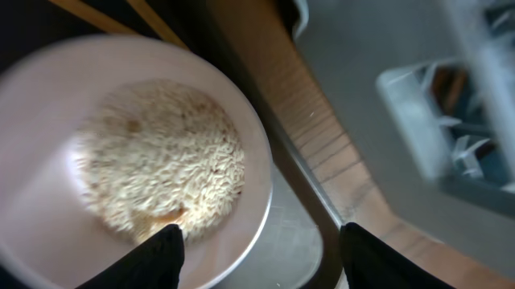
Relative to the end effector, the bowl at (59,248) falls on the left.
In the gripper's forward direction, the gap from the tips to the bowl measures 2 centimeters.
From the wrist cam's viewpoint, getting the tool on the bowl means going down.
